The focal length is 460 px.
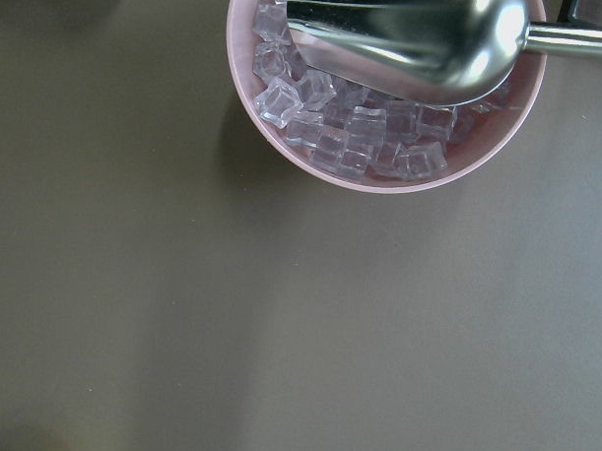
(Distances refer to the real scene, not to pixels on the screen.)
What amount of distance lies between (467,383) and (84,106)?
384 mm

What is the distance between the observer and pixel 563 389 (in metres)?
0.36

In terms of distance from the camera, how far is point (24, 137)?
373mm

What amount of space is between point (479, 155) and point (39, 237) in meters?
0.34

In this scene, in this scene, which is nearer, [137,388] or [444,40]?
[444,40]

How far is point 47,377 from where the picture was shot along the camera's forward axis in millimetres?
363

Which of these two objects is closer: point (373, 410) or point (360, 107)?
point (360, 107)

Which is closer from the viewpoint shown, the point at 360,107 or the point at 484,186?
the point at 360,107

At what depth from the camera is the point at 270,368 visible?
0.36 m

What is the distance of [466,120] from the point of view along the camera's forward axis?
1.067ft

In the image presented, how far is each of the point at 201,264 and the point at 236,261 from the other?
29mm

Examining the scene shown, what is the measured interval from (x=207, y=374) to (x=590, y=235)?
1.083 ft

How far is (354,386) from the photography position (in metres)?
0.36

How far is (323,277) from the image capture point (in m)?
0.37

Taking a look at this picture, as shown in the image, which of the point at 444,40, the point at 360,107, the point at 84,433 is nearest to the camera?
the point at 444,40

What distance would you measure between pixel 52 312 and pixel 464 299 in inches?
13.06

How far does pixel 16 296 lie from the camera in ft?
1.20

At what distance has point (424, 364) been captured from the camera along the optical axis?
0.36 meters

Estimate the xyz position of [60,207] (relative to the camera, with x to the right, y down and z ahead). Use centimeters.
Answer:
(-19.6, -1.5, 37.0)

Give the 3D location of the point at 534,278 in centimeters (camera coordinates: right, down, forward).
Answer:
(18.9, 4.3, 36.9)

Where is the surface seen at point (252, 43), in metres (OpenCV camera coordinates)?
(-0.033, -0.124, 0.311)

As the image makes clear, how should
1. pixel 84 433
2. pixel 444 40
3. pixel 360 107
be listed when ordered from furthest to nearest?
1. pixel 84 433
2. pixel 360 107
3. pixel 444 40

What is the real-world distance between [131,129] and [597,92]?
38.7 centimetres
